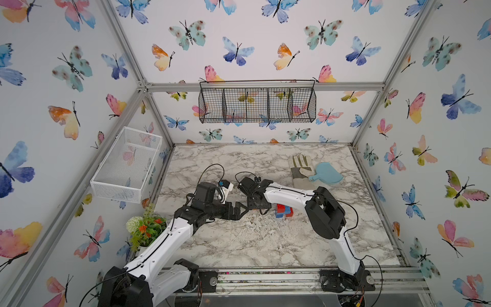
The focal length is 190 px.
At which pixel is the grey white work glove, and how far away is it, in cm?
(304, 163), 112.3 cm
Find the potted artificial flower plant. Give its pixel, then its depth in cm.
(144, 230), 69.1 cm
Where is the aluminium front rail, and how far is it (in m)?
(281, 280), 0.764 m
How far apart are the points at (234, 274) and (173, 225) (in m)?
0.40
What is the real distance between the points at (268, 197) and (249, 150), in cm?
57.1
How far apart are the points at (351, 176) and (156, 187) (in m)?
1.09
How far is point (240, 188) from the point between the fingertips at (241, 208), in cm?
8.5
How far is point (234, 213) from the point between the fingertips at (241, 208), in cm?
9.6
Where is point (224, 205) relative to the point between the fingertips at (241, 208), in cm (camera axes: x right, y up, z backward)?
-5.5, 3.2, 8.3
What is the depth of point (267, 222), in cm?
91.0
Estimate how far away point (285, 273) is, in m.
0.78
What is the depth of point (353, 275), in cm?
63.3
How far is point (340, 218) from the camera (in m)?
0.57
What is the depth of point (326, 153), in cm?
118.7
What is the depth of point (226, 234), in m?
0.88
